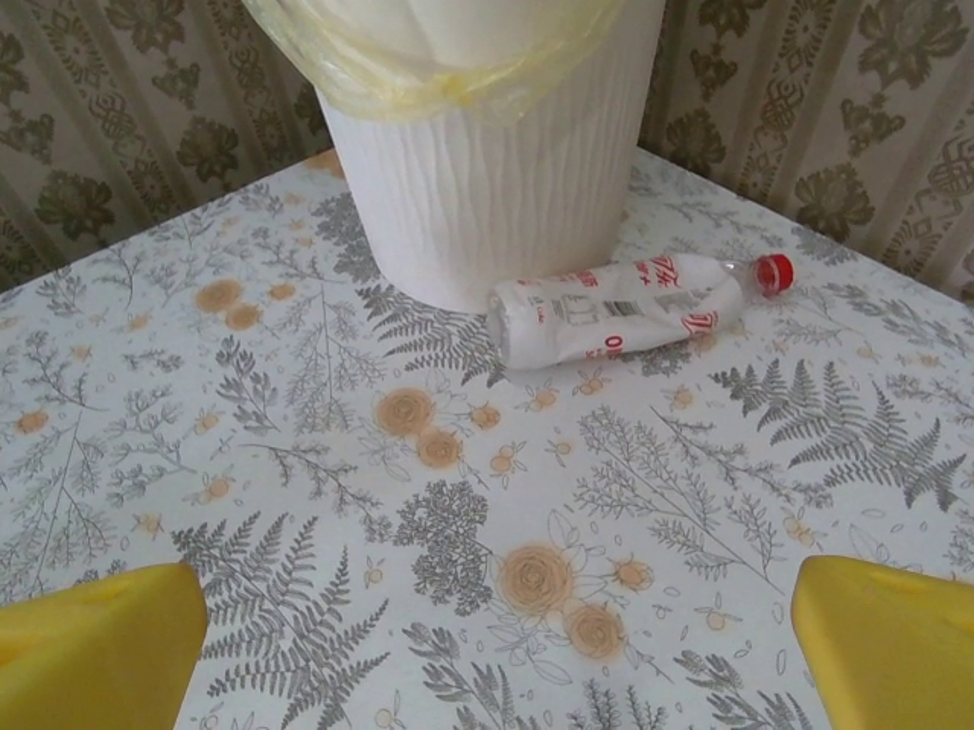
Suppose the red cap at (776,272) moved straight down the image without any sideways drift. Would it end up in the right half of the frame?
yes
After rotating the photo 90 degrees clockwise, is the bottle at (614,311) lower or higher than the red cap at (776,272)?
higher
